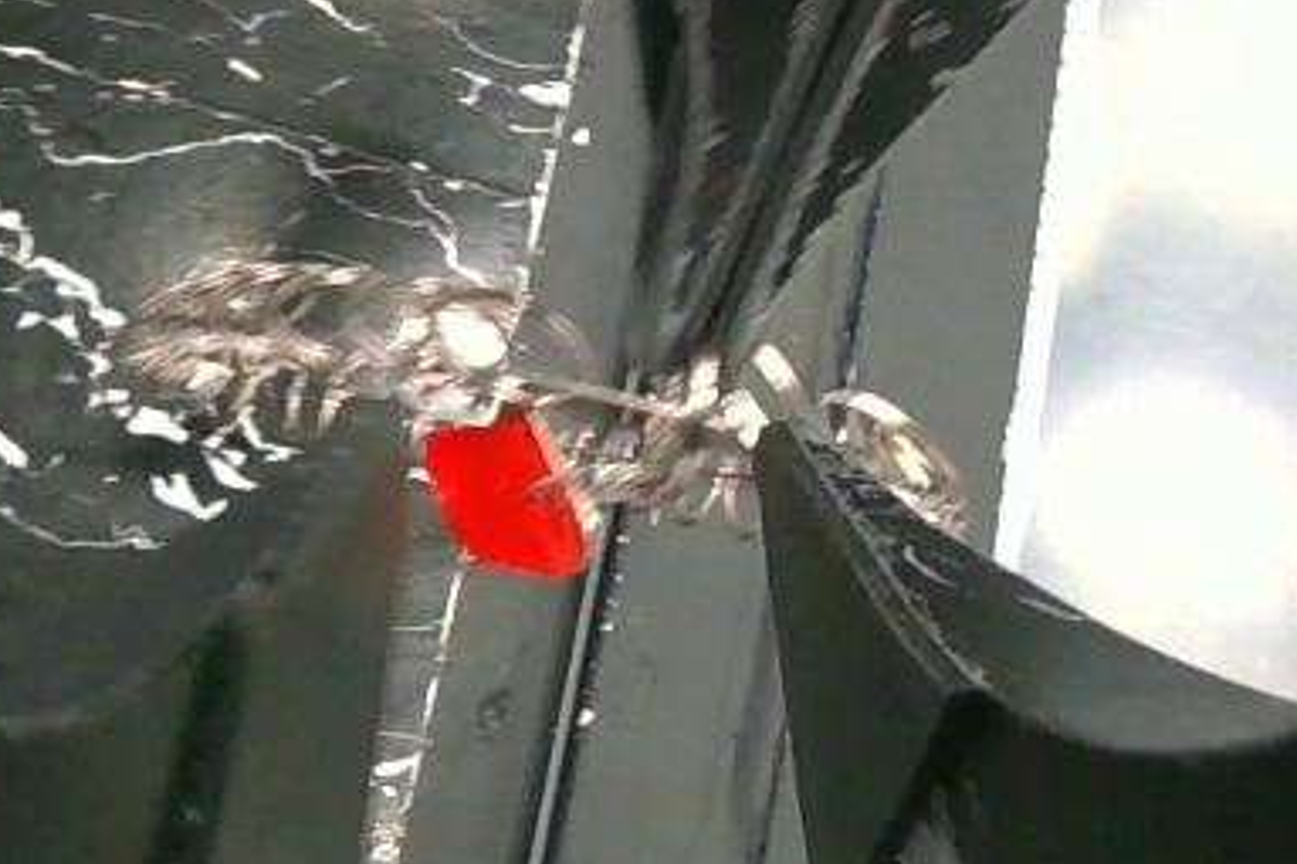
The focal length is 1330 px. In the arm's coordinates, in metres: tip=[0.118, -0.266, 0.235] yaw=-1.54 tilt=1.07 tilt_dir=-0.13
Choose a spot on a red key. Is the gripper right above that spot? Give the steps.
Red key: pixel (502, 492)
Where the gripper would land: (543, 442)
Gap right in the image ≈ -0.003 m
Gap up in the image ≈ -0.006 m
Image right, in the arm's axes = (cos(yaw), sin(yaw)) = (cos(-1.54), sin(-1.54)) = (0.031, -1.000)
Image up, in the arm's axes = (-sin(yaw), cos(yaw)) = (1.000, 0.031)
Move = gap right * image right + gap up * image up = -0.003 * (0.031, -1.000) + (-0.006) * (1.000, 0.031) = (-0.006, 0.003) m
Target = tip + move = (0.118, -0.266) + (-0.006, 0.003) = (0.112, -0.263) m
Length of the move = sqrt((-0.006)^2 + 0.003^2) = 0.007 m
Lined up (within 0.02 m)? 0.007 < 0.02, so yes
